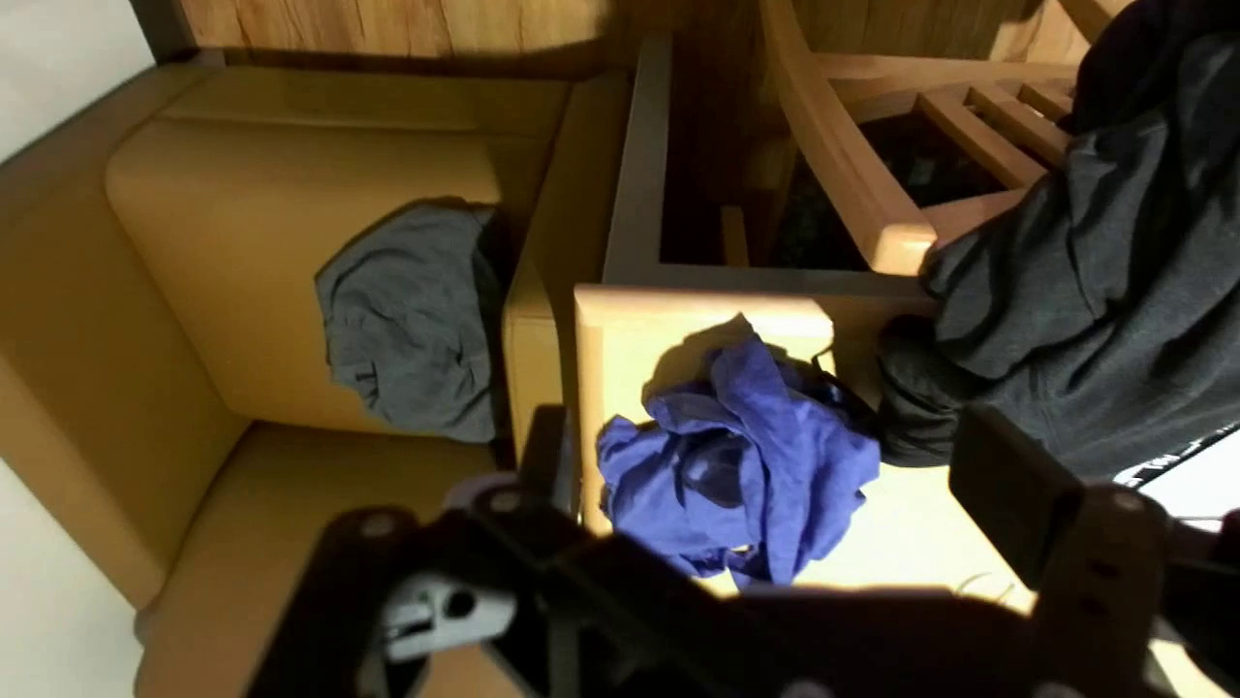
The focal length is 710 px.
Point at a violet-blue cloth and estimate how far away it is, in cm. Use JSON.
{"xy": [712, 473], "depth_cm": 57.6}
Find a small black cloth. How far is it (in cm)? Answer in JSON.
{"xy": [411, 292], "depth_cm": 86.4}
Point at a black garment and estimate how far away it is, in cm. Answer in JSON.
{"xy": [1087, 328], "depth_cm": 36.5}
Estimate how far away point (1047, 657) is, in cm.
7.4
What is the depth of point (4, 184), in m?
0.82
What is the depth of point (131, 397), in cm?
94.8
